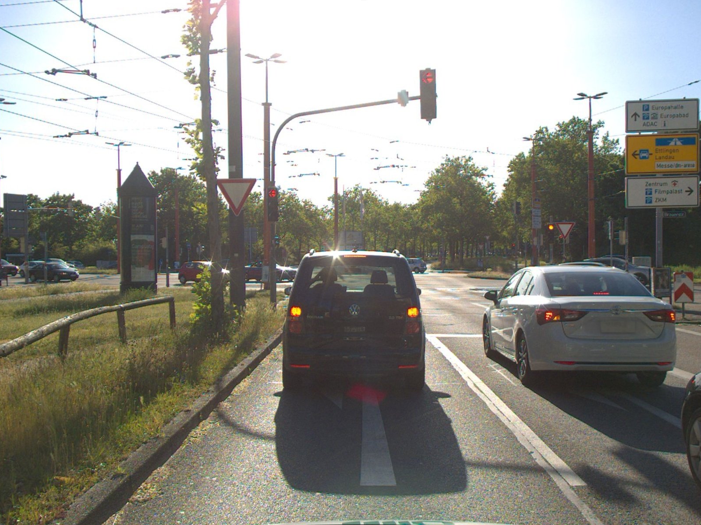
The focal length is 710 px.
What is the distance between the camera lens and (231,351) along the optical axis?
33.9ft

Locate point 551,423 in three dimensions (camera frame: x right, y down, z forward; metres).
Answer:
(1.95, 1.49, 6.82)

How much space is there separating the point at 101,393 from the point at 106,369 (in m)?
1.16

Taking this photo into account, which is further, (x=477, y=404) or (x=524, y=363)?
(x=524, y=363)

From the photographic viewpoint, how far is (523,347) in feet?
30.8

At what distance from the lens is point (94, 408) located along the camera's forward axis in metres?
5.82

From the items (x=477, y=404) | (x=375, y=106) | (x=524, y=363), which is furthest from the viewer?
(x=375, y=106)

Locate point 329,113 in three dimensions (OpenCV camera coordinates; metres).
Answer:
(-0.52, -3.54, 17.54)

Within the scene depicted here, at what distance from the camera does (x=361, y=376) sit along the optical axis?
8.61m

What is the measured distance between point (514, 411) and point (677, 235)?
71.4 m

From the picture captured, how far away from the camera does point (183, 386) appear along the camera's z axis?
765cm

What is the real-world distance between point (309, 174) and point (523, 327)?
2442cm

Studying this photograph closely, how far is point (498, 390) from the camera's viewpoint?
843cm

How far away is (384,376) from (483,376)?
1810 mm

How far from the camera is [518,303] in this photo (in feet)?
31.3

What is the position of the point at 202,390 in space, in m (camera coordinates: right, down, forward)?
(-1.59, 1.31, 7.61)

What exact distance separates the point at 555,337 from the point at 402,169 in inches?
1128

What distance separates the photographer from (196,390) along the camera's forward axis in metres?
7.48

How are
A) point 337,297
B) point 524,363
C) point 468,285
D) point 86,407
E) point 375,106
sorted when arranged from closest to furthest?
point 86,407 < point 524,363 < point 337,297 < point 375,106 < point 468,285

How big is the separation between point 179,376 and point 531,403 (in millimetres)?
3963

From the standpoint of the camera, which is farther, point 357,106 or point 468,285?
point 468,285

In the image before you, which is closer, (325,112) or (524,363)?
(524,363)

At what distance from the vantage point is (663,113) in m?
22.1
